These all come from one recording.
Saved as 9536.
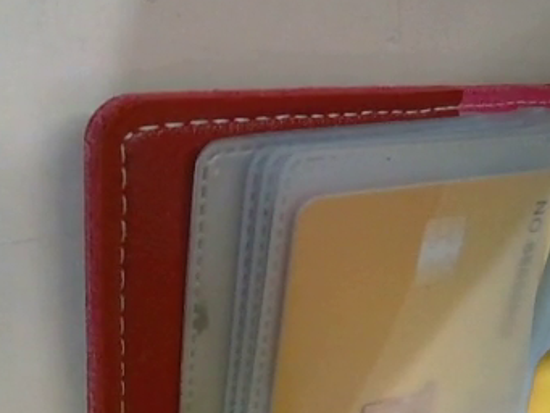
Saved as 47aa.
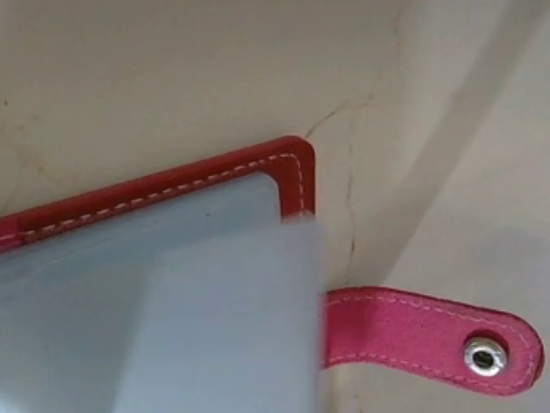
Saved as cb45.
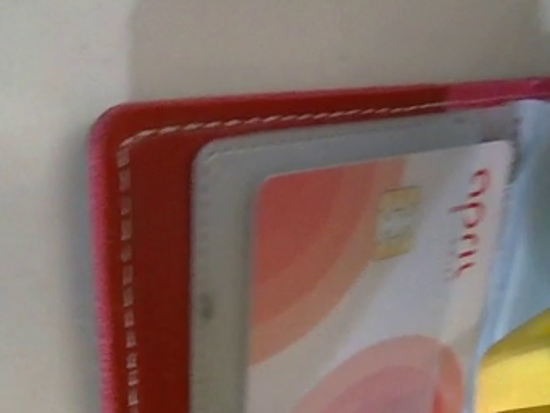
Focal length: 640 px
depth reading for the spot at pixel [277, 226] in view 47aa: 4.9 in
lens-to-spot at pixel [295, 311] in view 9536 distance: 3.3 in
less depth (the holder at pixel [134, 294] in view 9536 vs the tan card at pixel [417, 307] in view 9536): the holder
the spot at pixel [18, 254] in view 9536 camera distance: 2.7 in
